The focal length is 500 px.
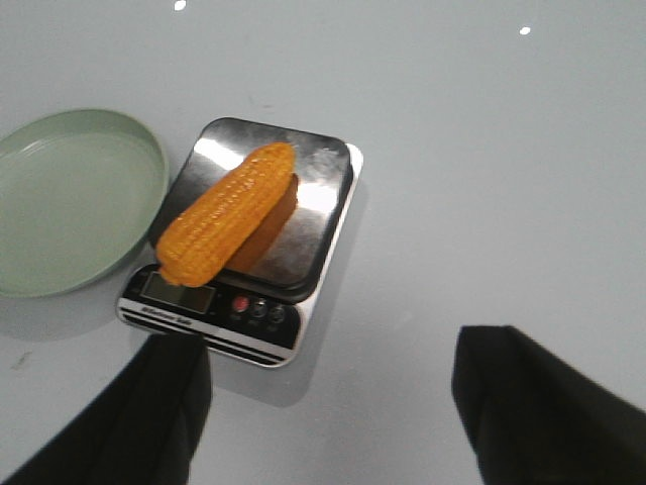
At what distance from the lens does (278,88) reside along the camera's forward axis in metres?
0.51

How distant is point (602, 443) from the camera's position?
0.07 m

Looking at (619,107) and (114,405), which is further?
(619,107)

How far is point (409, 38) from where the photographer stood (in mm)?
527

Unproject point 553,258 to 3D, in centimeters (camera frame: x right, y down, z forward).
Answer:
(17.9, 2.1, 38.5)

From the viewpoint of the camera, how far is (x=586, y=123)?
0.45 meters

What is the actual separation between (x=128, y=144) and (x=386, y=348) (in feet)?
1.00

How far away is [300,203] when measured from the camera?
388 millimetres

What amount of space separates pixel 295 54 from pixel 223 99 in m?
0.09

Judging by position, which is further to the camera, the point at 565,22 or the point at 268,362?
the point at 565,22

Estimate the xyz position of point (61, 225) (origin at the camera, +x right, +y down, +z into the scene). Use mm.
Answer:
(-226, -4, 438)

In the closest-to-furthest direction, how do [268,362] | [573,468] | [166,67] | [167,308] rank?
[573,468], [268,362], [167,308], [166,67]

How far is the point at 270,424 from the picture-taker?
13.58 inches

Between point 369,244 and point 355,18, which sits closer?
point 369,244

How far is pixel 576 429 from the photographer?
0.08 metres

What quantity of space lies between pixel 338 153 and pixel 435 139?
0.334 feet

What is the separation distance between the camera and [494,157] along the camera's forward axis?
43.8 cm

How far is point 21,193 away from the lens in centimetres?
45.7

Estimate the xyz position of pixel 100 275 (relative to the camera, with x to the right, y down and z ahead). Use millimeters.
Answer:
(-171, 35, 388)

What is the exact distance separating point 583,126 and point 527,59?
0.10 meters

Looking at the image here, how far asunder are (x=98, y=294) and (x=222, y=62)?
0.28 metres

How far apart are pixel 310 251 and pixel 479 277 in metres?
0.13

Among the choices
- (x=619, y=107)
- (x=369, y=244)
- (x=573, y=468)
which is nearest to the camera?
(x=573, y=468)
